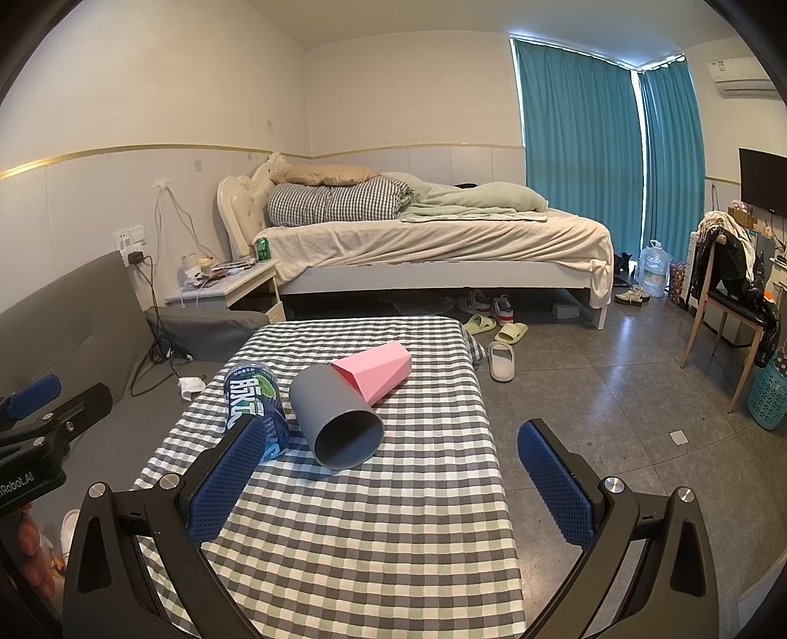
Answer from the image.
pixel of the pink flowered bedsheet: Pink flowered bedsheet not visible
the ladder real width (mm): Not in the image
